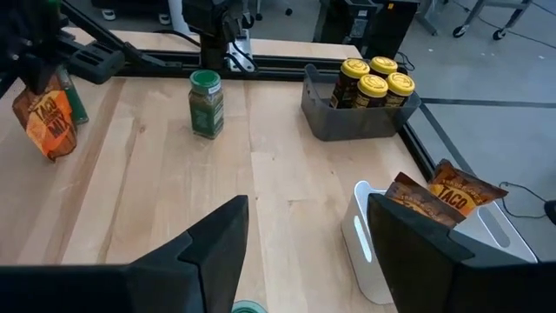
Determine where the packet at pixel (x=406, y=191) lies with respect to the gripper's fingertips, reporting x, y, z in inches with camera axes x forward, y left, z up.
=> 8.7, -5.5, -0.9
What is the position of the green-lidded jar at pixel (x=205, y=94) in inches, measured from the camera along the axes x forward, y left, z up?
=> 16.5, 4.3, 3.7
